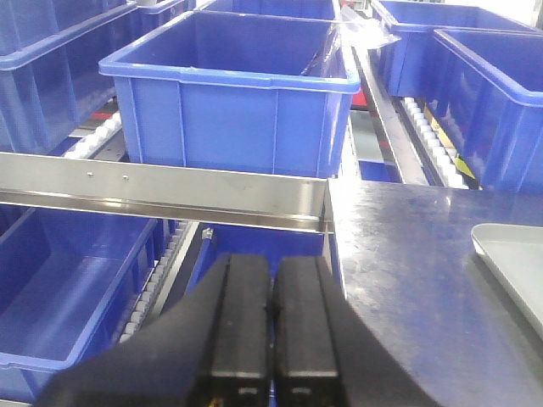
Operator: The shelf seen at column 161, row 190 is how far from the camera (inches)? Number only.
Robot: 25.8
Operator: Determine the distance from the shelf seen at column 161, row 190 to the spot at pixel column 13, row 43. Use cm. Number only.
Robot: 29.7
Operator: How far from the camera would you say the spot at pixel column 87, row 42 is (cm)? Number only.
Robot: 81.2
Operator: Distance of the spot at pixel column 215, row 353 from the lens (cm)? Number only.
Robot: 7.7
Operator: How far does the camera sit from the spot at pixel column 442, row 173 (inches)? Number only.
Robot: 28.1
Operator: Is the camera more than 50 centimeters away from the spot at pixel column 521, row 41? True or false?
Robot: True
